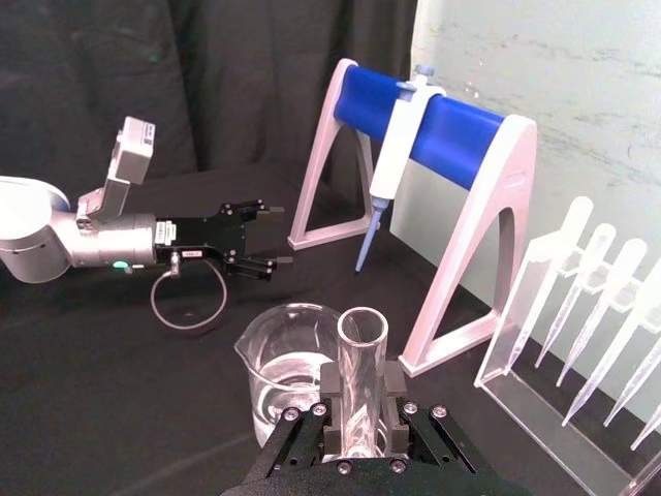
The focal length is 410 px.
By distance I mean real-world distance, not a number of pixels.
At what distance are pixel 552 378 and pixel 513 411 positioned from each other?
78 mm

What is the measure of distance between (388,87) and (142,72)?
0.48 m

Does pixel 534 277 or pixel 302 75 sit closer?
pixel 534 277

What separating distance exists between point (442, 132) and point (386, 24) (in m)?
0.55

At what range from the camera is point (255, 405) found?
13.14 inches

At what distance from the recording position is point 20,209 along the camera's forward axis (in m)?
0.38

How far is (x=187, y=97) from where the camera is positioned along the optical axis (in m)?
0.78

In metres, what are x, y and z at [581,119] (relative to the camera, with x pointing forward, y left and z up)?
(0.659, -0.413, 0.212)

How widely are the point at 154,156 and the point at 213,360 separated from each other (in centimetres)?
51.0

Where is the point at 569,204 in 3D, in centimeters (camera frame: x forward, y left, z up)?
(70.9, -42.2, 7.9)

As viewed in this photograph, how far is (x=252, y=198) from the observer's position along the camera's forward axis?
30.83 inches

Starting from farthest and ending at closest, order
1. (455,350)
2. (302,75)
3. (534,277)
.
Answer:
(302,75), (455,350), (534,277)

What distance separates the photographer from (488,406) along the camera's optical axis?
42.5 centimetres

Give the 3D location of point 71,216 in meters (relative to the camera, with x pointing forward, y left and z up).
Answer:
(0.407, 0.260, 0.033)

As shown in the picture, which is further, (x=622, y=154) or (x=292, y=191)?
(x=292, y=191)

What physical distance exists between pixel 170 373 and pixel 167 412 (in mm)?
48

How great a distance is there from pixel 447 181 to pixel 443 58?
0.866ft

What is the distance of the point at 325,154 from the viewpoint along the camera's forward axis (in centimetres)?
58.3

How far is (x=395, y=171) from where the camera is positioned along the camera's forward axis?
16.90 inches

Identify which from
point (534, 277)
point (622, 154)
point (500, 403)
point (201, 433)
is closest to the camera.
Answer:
point (534, 277)

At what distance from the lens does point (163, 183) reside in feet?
2.66

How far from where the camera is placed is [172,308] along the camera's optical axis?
51.5 cm

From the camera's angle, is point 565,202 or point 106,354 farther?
point 565,202
